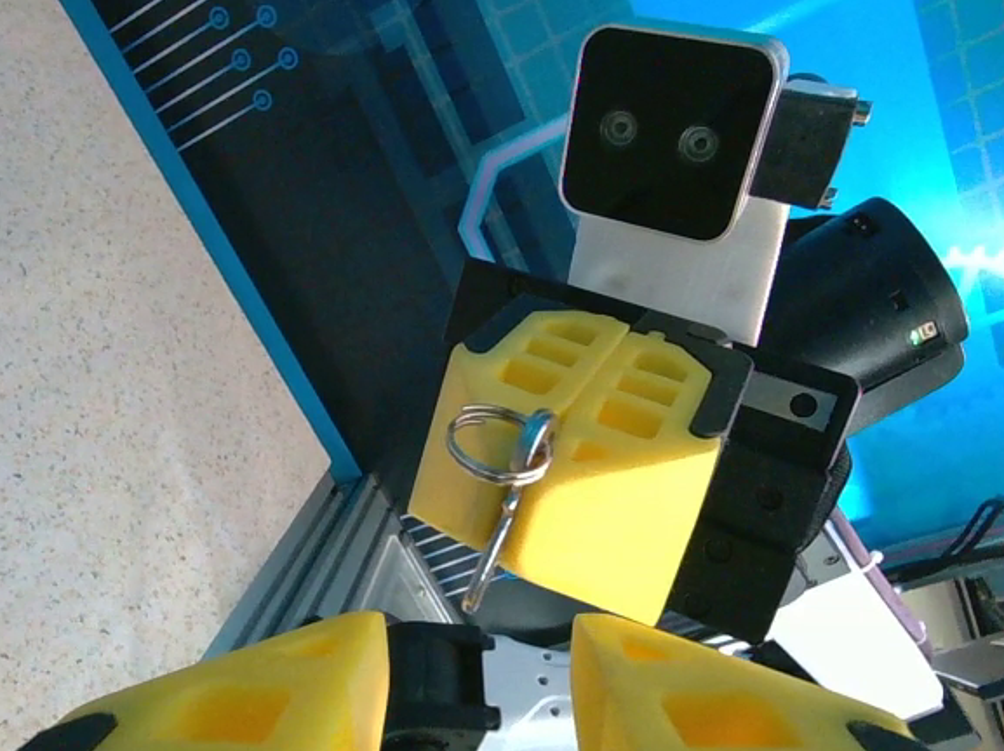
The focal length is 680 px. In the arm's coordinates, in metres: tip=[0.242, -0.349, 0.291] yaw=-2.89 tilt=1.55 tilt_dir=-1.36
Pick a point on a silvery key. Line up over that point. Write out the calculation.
Silvery key: pixel (500, 525)
Where the gripper would land: left of the picture
Error right in the picture ≈ -0.010 m (as if seen from straight overhead; perspective puts the point's pixel right of the landing spot)
Error up in the picture ≈ 0.011 m
Picture right, in the arm's axes = (cos(yaw), sin(yaw)) = (cos(-2.89), sin(-2.89)) = (-0.969, -0.249)
Picture up, in the arm's axes = (-sin(yaw), cos(yaw)) = (0.249, -0.969)
Move = error right × picture right + error up × picture up = -0.010 × (-0.969, -0.249) + 0.011 × (0.249, -0.969) = (0.012, -0.008) m
Goal = tip + move = (0.242, -0.349) + (0.012, -0.008) = (0.254, -0.357) m
Length of the move = √(0.012² + (-0.008)²) = 0.014 m
Lined up to begin with (within 0.02 m)? 0.014 < 0.02, so yes
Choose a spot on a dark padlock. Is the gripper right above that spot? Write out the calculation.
Dark padlock: pixel (430, 692)
Where the gripper would land: left of the picture
Error right in the picture ≈ 0.218 m
Error up in the picture ≈ 0.186 m
Picture right, in the arm's axes = (cos(yaw), sin(yaw)) = (cos(-2.89), sin(-2.89)) = (-0.969, -0.249)
Picture up, in the arm's axes = (-sin(yaw), cos(yaw)) = (0.249, -0.969)
Move = error right × picture right + error up × picture up = 0.218 × (-0.969, -0.249) + 0.186 × (0.249, -0.969) = (-0.165, -0.235) m
Goal = tip + move = (0.242, -0.349) + (-0.165, -0.235) = (0.077, -0.584) m
Length of the move = √((-0.165)² + (-0.235)²) = 0.287 m
Lined up (within 0.02 m)? 0.287 ≥ 0.02, so no
